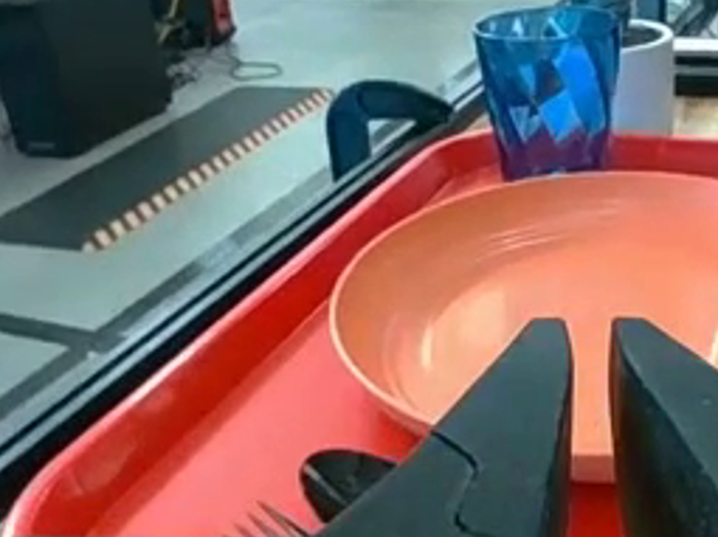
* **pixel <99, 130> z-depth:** 381 cm
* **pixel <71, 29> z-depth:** 365 cm
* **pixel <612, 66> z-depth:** 52 cm
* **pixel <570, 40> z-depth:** 50 cm
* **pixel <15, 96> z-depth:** 373 cm
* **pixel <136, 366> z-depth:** 44 cm
